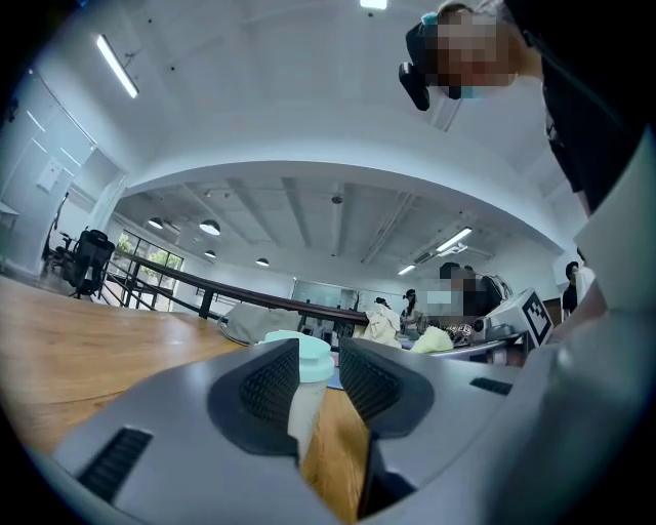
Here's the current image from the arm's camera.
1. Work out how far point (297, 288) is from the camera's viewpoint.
It's about 5.854 metres away.
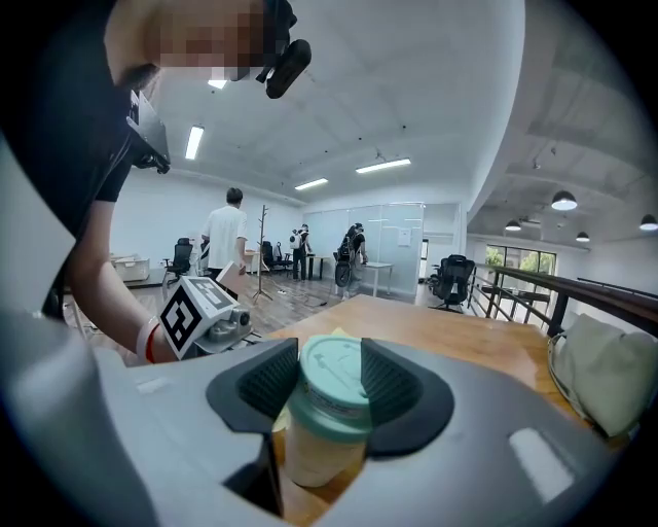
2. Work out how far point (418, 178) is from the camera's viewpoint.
It's about 3.382 metres away.
